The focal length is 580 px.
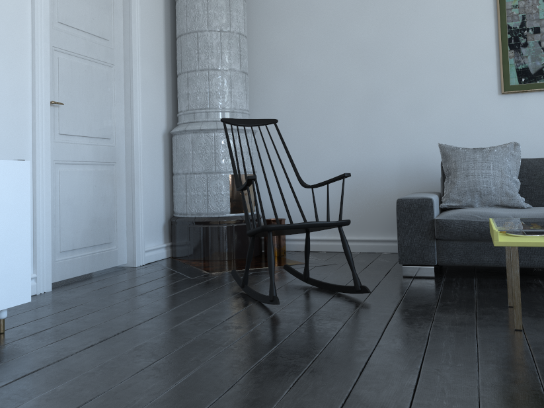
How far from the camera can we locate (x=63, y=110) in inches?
143

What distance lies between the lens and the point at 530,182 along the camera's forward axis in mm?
4027

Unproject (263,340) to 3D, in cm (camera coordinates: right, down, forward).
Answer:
(-3, 52, 230)

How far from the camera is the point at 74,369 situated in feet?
6.56

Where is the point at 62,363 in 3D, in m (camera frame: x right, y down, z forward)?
(-0.73, 0.55, 2.07)

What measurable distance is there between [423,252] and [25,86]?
8.30 feet

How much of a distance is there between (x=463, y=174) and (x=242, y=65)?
1947 mm

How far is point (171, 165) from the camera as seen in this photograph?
4.88m

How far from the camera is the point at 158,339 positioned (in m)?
2.35

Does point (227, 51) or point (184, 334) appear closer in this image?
point (184, 334)

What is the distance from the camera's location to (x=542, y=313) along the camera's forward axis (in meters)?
2.65

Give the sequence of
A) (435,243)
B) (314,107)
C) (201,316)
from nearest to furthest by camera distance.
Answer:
1. (201,316)
2. (435,243)
3. (314,107)

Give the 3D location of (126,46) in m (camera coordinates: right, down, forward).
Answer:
(-1.10, -1.18, 4.27)

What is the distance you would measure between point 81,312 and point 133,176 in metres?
1.62

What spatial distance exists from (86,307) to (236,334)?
96 cm

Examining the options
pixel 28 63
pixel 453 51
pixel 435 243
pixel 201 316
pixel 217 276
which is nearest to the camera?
pixel 201 316

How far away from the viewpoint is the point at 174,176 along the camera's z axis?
4.76m

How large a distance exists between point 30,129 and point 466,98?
10.5 feet

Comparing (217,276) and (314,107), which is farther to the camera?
(314,107)

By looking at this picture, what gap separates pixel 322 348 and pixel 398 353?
27 cm

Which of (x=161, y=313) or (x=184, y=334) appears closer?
(x=184, y=334)

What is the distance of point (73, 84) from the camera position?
12.2ft

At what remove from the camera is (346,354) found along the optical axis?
6.91 feet
